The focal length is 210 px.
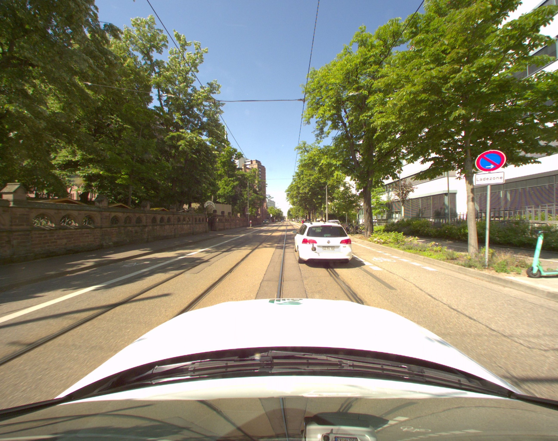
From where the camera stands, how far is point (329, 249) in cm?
604

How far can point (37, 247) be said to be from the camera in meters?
8.16

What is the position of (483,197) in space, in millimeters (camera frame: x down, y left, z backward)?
(-2153, -20655, -21455)

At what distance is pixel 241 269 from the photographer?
6545 mm

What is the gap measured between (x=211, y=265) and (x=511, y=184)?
924 inches

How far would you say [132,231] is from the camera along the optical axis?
13182 millimetres

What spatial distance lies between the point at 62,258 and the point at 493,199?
29784 millimetres

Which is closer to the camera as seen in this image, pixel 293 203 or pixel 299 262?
pixel 299 262

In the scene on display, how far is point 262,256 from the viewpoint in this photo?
343 inches

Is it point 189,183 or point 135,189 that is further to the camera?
point 189,183

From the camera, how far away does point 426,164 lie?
9.44m

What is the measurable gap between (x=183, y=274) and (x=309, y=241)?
3.89 meters

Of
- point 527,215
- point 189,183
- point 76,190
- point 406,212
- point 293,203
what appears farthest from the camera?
point 293,203

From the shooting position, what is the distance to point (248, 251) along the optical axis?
412 inches

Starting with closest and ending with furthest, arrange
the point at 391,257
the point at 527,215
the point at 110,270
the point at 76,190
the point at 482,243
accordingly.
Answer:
1. the point at 110,270
2. the point at 391,257
3. the point at 482,243
4. the point at 527,215
5. the point at 76,190

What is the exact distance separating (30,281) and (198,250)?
608 cm

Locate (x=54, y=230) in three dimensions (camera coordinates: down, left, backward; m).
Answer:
(0.45, 9.56, -8.75)

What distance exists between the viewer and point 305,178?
35.7 m

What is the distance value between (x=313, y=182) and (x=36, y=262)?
101ft

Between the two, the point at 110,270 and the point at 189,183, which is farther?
the point at 189,183

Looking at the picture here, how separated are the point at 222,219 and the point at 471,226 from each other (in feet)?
92.1

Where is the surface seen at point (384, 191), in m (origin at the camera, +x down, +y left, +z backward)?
(-4.64, -17.35, -35.57)

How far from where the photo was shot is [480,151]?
280 inches
